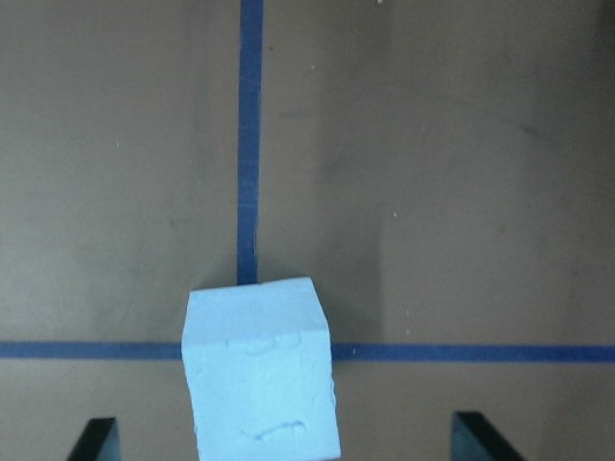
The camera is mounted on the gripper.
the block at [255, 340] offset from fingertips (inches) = left 0.2, up 0.3, forward 2.3
